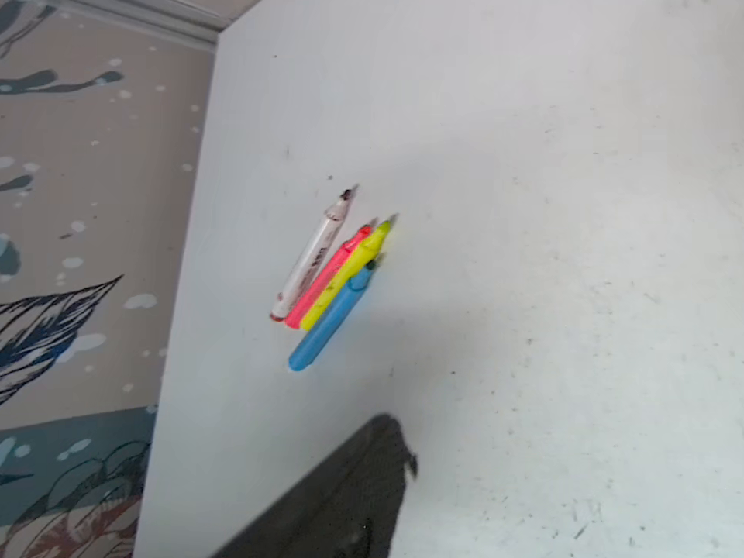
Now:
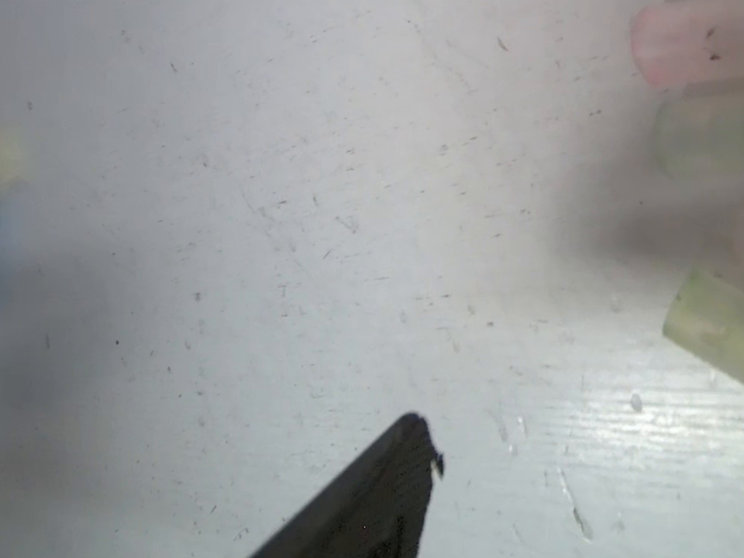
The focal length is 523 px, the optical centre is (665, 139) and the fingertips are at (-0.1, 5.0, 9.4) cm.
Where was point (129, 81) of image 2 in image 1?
[510, 206]
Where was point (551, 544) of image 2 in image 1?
out of view
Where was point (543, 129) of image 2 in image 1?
out of view
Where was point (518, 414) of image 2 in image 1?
out of view
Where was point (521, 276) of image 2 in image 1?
out of view
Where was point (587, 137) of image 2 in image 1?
out of view
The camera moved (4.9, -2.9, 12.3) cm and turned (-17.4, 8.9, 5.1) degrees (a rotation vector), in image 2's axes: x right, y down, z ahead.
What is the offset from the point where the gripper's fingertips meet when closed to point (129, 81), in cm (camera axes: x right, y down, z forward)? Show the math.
In image 1: (510, 206)
Lens distortion: small
Corrected for the turn = (510, 206) rotated by (17.4, -8.9, -5.1) degrees = (415, 63)
Parallax in x = 415 − 129 = 286 px
Pixels from centre = 415 − 665 = -250 px
Depth = (focal length × move right − pixels from centre × move ahead) ÷ parallax = (523 × 4.9 − (-250) × 12.3) ÷ 286 = (2562.7 − (-3075)) ÷ 286 = 5637.7 ÷ 286 = 19.7 cm
Right of the camera = (x − centre x) × depth ÷ focal length = (129 − 665) × 19.7 ÷ 523 = -20.2 cm
Down from the camera = (y − centre y) × depth ÷ focal length = (81 − 139) × 19.7 ÷ 523 = -2.2 cm
From the fingertips = (right, down, depth) − fingertips = (-20.2, -2.2, 19.7) − (-0.1, 5.0, 9.4) = (-20.1, -7.2, 10.3) cm
Between the fingers? no
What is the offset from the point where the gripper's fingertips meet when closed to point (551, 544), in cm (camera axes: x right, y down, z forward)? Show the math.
In image 1: out of view, so can't triangulate
Depth ≈ 13.9 cm
Right of the camera ≈ -3.0 cm
Down from the camera ≈ 10.1 cm
From the fingertips = (right, down, depth) − fingertips = (-3.0, 10.1, 13.9) − (-0.1, 5.0, 9.4) = (-2.9, 5.1, 4.5) cm
Between the fingers? no
